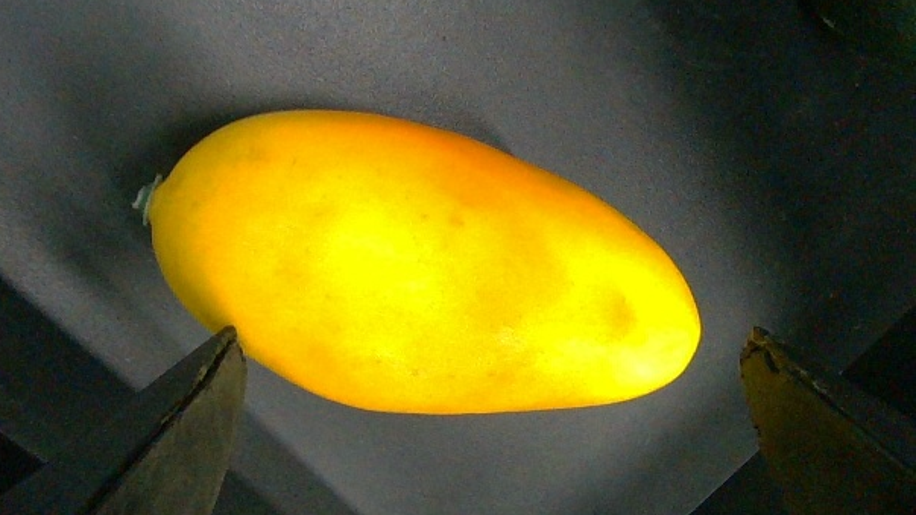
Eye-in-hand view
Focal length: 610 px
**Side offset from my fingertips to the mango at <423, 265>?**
0.9 centimeters left.

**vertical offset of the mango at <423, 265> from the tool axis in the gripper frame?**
1.0 centimeters up.

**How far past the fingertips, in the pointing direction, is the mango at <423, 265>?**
0.8 centimeters.

